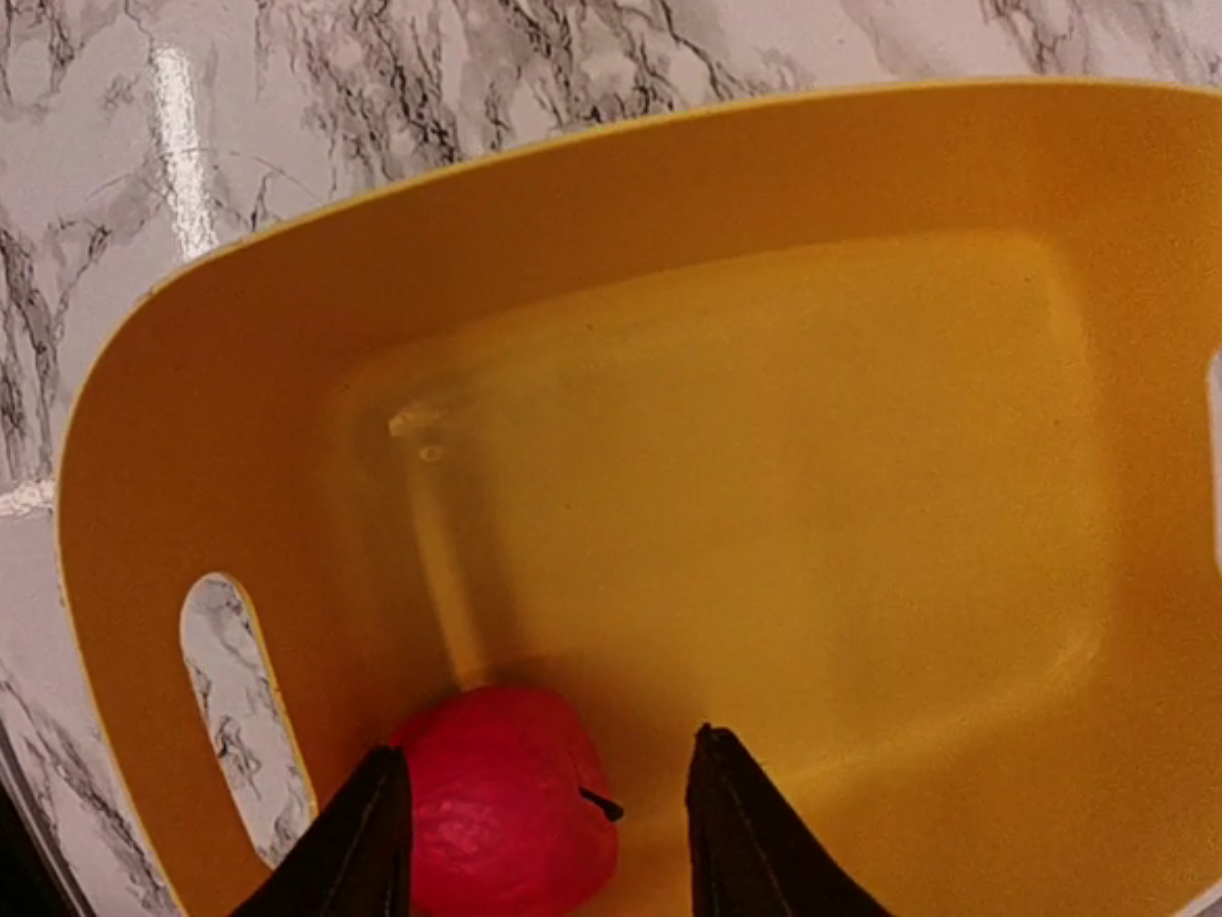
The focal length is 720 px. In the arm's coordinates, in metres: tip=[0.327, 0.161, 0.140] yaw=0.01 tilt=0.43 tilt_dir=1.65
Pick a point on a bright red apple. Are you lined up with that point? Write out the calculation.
Bright red apple: pixel (514, 811)
Going straight down, the gripper lands at: (552, 561)
Gap right in the picture ≈ -0.010 m
Gap up in the picture ≈ -0.051 m
Picture right, in the arm's axes = (cos(yaw), sin(yaw)) = (cos(0.01), sin(0.01)) = (1.000, 0.010)
Picture up, in the arm's axes = (-sin(yaw), cos(yaw)) = (-0.010, 1.000)
Move = gap right × picture right + gap up × picture up = -0.010 × (1.000, 0.010) + (-0.051) × (-0.010, 1.000) = (-0.009, -0.051) m
Target = tip + move = (0.327, 0.161) + (-0.009, -0.051) = (0.318, 0.110) m
Length of the move = √((-0.009)² + (-0.051)²) = 0.052 m
Lined up (within 0.02 m)? 0.052 ≥ 0.02, so no
